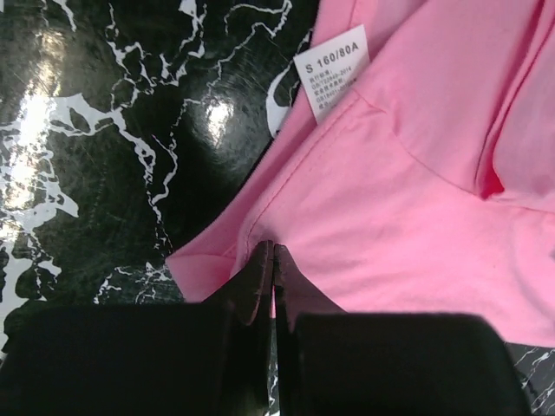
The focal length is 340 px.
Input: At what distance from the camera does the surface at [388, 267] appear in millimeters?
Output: 187 millimetres
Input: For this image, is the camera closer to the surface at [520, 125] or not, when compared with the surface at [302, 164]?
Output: no
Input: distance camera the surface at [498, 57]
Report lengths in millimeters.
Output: 159 millimetres
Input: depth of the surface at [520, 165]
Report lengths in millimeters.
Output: 182 millimetres
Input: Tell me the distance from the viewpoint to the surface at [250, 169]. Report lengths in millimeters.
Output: 139 millimetres
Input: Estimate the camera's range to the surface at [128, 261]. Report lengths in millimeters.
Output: 136 millimetres
